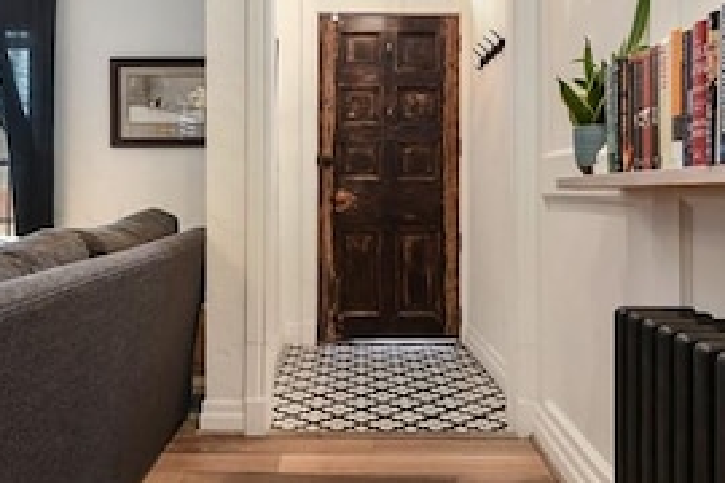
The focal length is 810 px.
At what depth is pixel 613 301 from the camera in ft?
7.61

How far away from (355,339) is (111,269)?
3445 millimetres

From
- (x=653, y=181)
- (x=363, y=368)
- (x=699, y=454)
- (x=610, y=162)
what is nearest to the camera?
(x=699, y=454)

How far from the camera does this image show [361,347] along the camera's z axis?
5186mm

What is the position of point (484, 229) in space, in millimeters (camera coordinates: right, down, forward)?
(661, -78, 4431)

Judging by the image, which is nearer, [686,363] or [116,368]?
[686,363]

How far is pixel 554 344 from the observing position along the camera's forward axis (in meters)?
3.01

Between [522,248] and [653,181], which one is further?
[522,248]

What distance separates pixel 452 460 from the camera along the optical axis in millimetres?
3040

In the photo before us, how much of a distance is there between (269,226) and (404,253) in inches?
83.3

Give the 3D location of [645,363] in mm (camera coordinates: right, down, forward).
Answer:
(505, 212, 1485)

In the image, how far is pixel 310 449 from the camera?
3155 millimetres

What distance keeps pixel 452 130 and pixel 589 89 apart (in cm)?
331

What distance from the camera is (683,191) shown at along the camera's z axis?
1760mm

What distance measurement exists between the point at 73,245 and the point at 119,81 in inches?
107

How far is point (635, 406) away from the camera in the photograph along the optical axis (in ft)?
5.06

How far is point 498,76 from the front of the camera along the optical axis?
12.3 feet

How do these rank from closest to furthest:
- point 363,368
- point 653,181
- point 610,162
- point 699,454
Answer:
point 699,454 < point 653,181 < point 610,162 < point 363,368

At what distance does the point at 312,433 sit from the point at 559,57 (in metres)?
1.76

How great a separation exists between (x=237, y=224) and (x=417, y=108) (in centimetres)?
226

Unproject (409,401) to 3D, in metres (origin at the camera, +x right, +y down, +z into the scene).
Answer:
(0.22, 0.73, 3.87)

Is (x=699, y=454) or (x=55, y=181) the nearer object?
(x=699, y=454)

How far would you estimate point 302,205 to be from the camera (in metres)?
5.25
